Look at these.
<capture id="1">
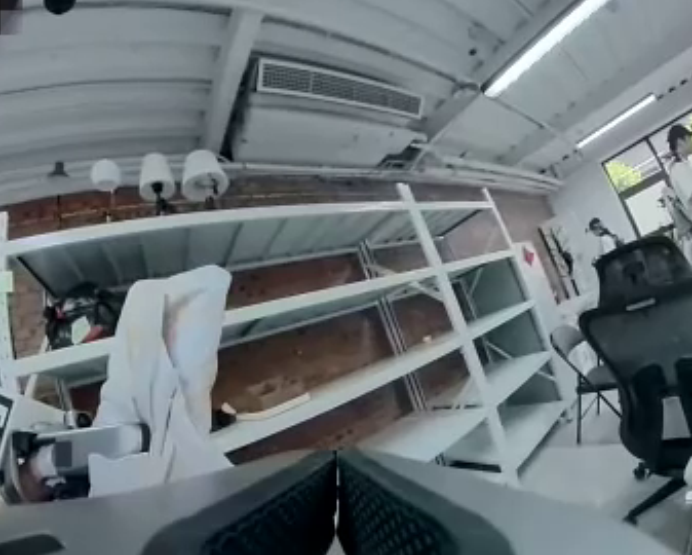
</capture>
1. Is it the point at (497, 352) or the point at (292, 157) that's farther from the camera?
The point at (497, 352).
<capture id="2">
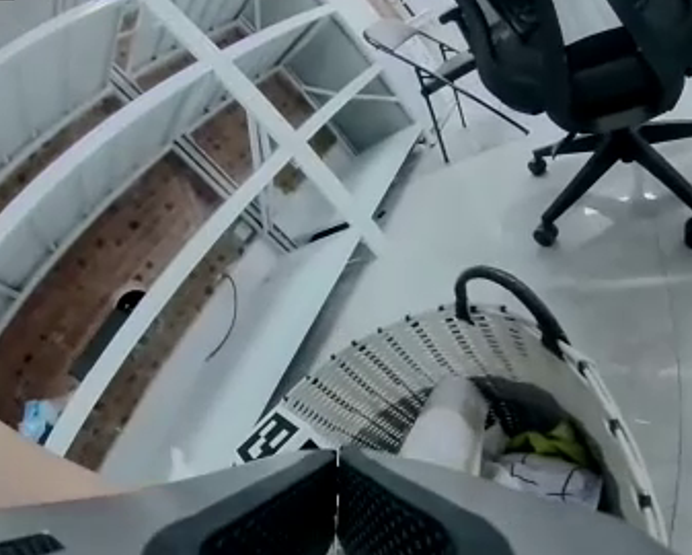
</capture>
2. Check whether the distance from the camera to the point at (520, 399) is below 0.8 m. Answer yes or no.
Yes.
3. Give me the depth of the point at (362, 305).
1.14 m.
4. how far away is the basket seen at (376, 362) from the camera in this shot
0.39 m.
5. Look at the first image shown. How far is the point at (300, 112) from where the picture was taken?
1.73 m.
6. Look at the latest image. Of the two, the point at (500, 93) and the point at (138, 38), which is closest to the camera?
The point at (500, 93).
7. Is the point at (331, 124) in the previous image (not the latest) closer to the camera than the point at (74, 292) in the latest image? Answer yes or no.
No.
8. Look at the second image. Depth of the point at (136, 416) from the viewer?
1.11 m.
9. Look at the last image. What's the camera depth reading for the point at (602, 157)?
0.61 m.
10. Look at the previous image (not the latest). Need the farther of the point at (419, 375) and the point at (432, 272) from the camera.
The point at (419, 375).
